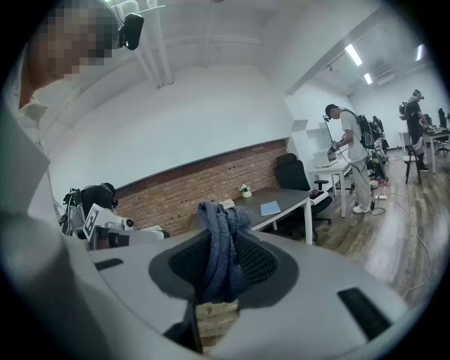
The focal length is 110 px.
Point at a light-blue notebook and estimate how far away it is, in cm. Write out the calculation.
Location: (271, 209)
Endpoints: (260, 211), (278, 206)
Size in the image = √((278 − 260)² + (211 − 206)²) = 19 px
Physical size ≈ 15.2 cm
Depth = focal length × physical size / size in the image = 110 × 15.2 / 19 = 88.0 cm
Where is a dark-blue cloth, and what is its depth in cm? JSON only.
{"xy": [219, 254], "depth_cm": 9.4}
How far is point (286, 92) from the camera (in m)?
1.31
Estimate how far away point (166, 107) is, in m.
1.22
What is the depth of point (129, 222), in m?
0.17
